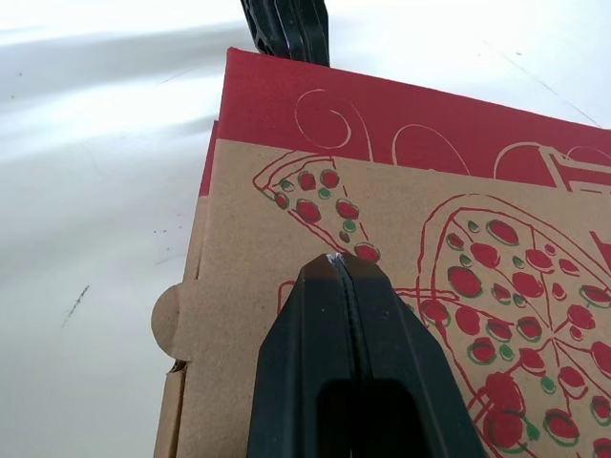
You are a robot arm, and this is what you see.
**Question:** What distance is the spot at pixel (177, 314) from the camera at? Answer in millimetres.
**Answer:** Around 90 millimetres.

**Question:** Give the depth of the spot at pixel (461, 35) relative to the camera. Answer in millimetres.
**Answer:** Depth: 345 millimetres.

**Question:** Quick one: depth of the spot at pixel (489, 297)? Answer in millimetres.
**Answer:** Depth: 112 millimetres.

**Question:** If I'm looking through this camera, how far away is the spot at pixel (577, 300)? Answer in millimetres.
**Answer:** Looks like 116 millimetres.

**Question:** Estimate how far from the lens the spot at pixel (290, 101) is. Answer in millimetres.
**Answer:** Maybe 140 millimetres.

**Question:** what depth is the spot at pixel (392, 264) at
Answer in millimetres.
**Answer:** 112 millimetres or so.

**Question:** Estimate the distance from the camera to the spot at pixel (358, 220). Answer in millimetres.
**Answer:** It's roughly 118 millimetres from the lens.

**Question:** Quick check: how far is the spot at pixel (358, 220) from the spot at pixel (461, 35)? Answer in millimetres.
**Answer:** It's about 315 millimetres.

